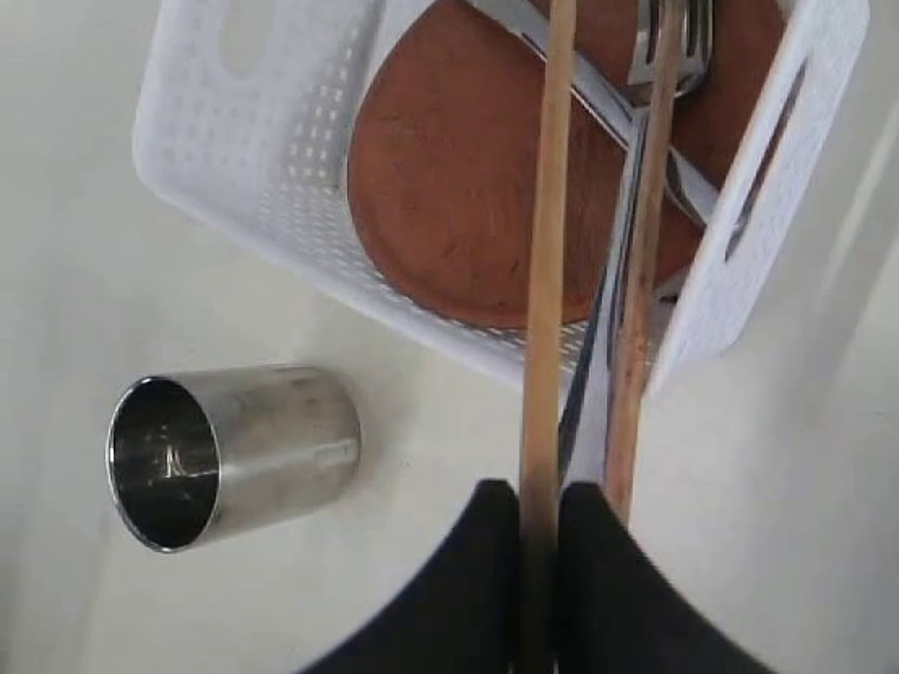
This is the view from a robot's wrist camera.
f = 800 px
Compare the brown plate seen at (471, 177) with the white basket seen at (244, 177): which one is closer to the camera?
a) the white basket b) the brown plate
Answer: b
The fork seen at (695, 56) or the steel cup seen at (227, 452), farther from camera?
a) the steel cup b) the fork
Answer: a
3 centimetres wide hole, the steel cup seen at (227, 452) pass or not
a) Yes b) No
Answer: b
